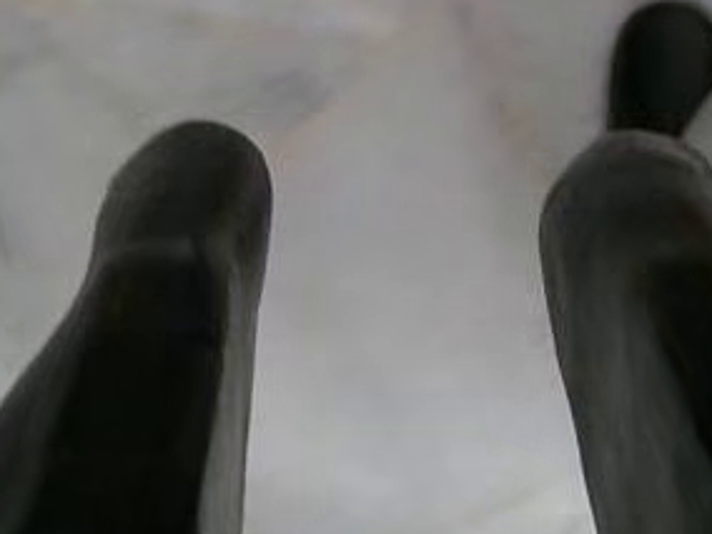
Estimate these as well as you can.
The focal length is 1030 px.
Report the depth value at point (495, 13). Answer in centimetres. -> 61.4 cm
Range to point (28, 78), in centimetres? -> 64.8 cm
depth of point (226, 63)
Answer in centimetres. -> 63.5 cm
depth of point (169, 13)
Answer in centimetres. -> 63.0 cm
please estimate depth for point (71, 109)
Answer in centimetres. -> 65.2 cm
How far off is point (359, 94) from whoever took this picture, in centimetres? -> 63.4 cm
Tell me how far it is between point (495, 13) and point (226, 63). Answer in centimetres. -> 17.0 cm
